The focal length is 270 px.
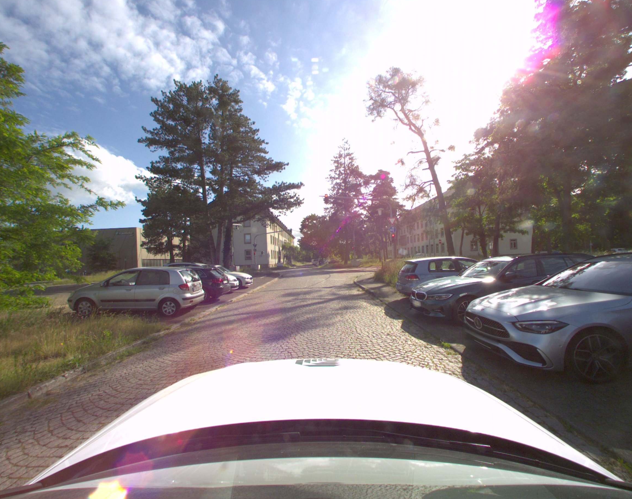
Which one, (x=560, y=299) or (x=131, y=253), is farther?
(x=131, y=253)

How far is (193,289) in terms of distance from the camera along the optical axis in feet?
27.8

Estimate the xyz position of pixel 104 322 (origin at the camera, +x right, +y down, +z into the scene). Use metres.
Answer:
(-4.46, 1.52, 5.47)

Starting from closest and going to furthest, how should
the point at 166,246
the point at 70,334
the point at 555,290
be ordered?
the point at 555,290 < the point at 70,334 < the point at 166,246

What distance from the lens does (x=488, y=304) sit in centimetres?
411

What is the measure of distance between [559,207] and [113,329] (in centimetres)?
2909

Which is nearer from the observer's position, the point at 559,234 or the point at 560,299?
the point at 560,299

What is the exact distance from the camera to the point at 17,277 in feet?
26.6

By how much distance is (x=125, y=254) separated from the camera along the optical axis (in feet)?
188

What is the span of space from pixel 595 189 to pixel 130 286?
578 inches

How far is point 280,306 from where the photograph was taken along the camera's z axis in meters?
8.87

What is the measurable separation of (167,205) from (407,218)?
2233 cm

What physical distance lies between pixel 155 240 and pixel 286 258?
3478 cm

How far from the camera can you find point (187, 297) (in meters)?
8.05

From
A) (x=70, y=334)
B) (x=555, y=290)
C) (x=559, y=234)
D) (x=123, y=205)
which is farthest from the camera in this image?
(x=559, y=234)

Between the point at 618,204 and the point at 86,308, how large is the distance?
1646 centimetres

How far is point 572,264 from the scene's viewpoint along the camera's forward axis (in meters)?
4.65

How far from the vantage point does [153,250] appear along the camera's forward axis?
4801cm

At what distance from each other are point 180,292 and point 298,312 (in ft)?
11.8

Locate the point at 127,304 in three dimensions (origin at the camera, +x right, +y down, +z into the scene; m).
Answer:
(-5.59, 1.61, 7.77)

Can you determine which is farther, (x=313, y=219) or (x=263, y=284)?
(x=313, y=219)

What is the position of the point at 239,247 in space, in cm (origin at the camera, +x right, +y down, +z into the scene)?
(-1645, -27, 5701)

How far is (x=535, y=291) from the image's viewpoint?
407 centimetres
